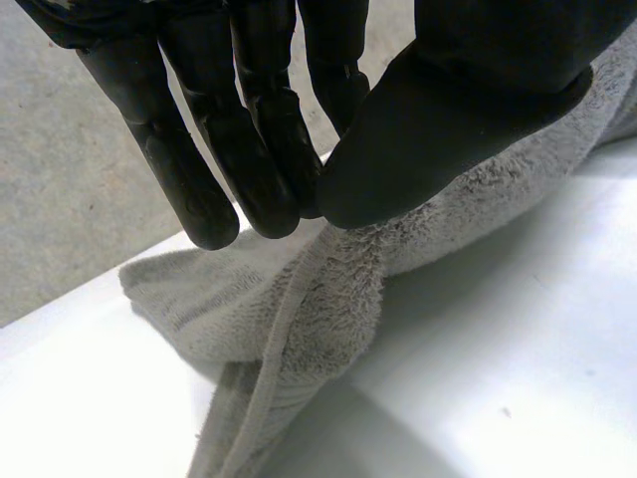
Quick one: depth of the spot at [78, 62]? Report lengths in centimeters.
55.8 cm

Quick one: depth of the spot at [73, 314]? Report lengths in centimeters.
51.5 cm

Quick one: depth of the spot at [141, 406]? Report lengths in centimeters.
30.9 cm

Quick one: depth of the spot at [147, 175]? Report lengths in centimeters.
63.1 cm

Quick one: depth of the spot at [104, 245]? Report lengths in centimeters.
62.0 cm

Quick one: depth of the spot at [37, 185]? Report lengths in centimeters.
56.2 cm

